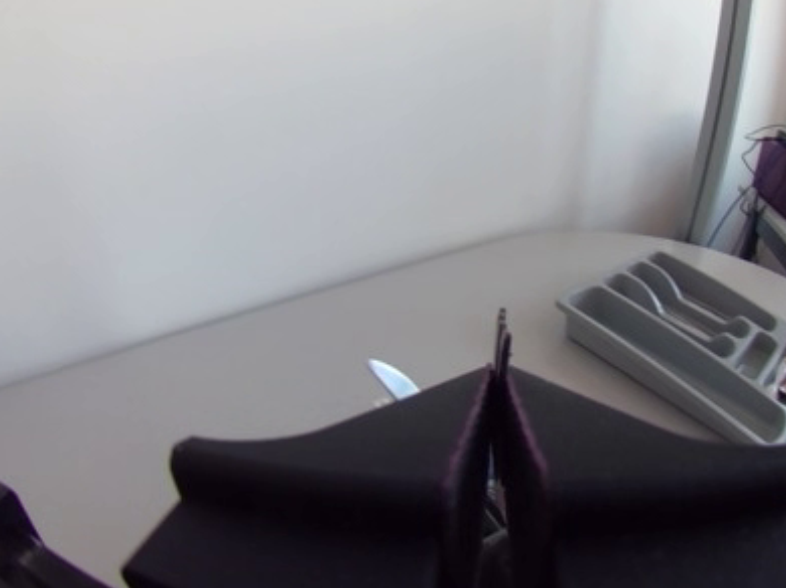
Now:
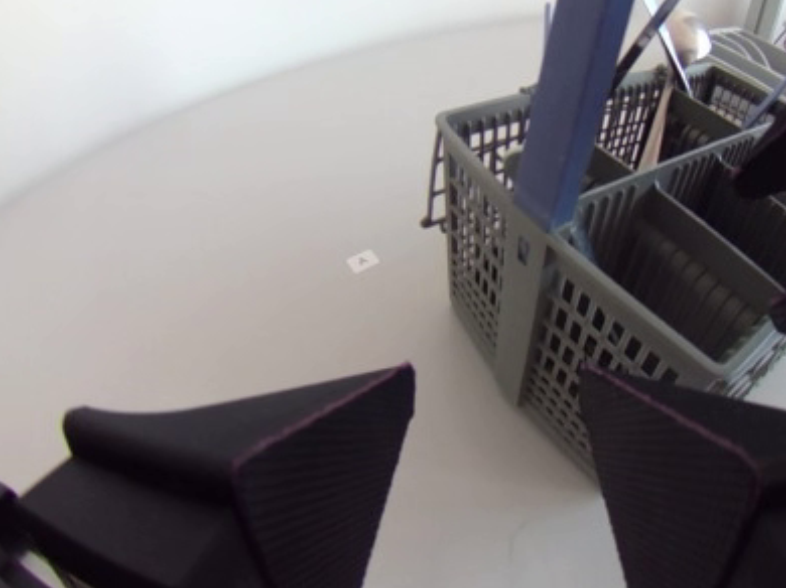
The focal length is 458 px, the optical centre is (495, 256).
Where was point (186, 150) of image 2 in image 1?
[136, 399]
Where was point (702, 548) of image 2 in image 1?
on the gripper
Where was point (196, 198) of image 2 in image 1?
[142, 457]
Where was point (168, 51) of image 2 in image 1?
[121, 295]
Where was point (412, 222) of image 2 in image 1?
hidden
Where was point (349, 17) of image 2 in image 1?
[273, 269]
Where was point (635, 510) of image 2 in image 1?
on the gripper
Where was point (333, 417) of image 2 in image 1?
on the gripper
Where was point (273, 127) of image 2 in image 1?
[200, 394]
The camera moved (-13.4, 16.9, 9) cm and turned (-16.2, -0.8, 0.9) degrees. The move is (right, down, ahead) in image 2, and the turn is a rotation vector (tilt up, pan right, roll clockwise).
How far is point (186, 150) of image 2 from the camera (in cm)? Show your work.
In image 1: (136, 399)
Lens distortion: too large to triangulate
Depth by eye ≈ 37.7 cm
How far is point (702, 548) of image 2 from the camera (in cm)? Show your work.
In image 1: it moves with the camera, so can't triangulate
Depth by eye ≈ 4.6 cm
